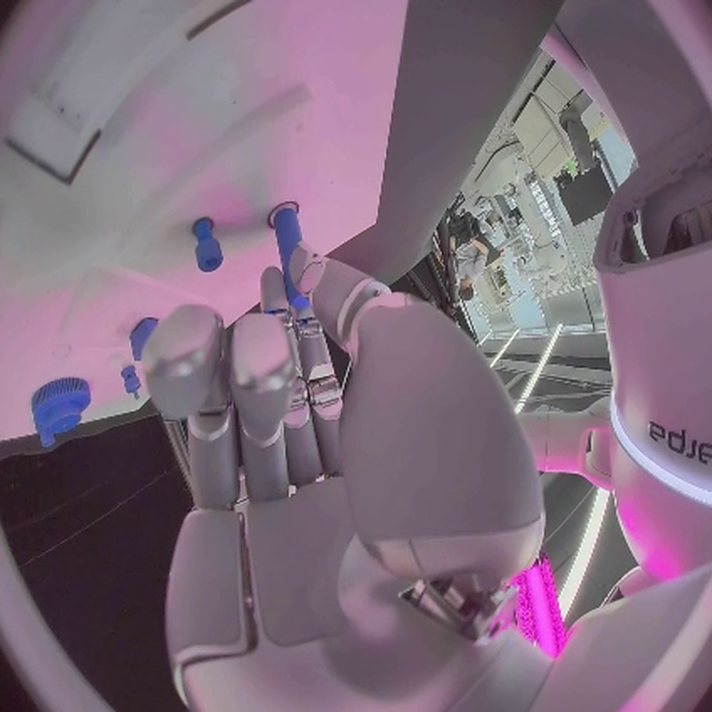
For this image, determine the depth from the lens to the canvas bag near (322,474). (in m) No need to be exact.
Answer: not in the image
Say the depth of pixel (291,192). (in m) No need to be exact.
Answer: 0.12
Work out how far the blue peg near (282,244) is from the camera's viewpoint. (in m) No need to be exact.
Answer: 0.12
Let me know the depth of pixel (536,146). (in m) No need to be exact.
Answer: 1.38
